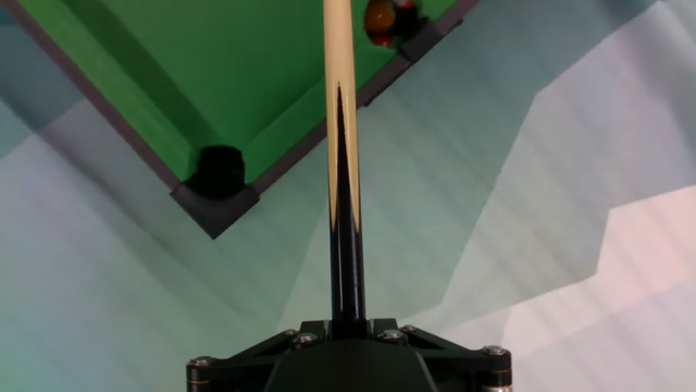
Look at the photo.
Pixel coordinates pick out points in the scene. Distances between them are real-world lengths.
how far between the point at (308, 109) and the point at (424, 46)
=> 81 millimetres
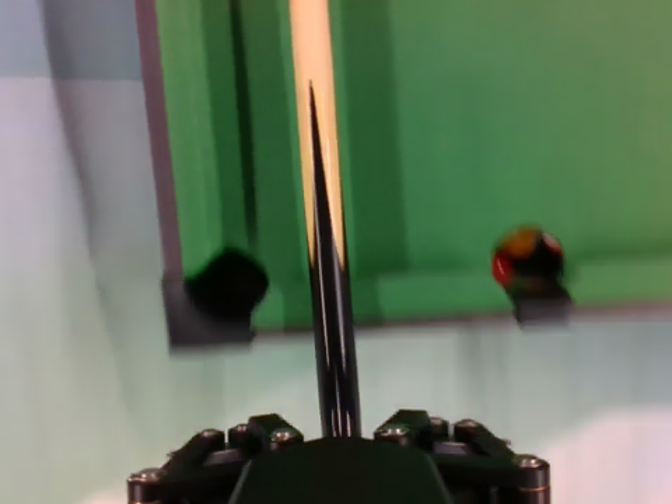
how far between the point at (630, 464) and the point at (550, 402)
=> 67 millimetres
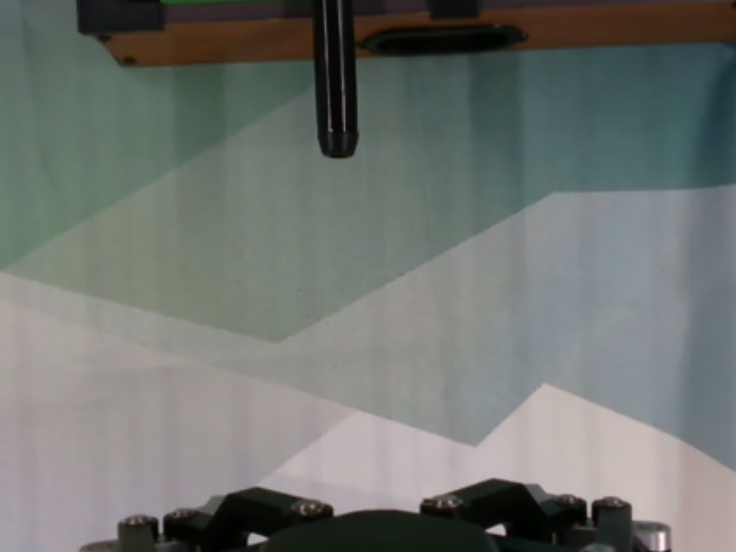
how far between the point at (179, 367) and the point at (601, 320)
=> 242 millimetres
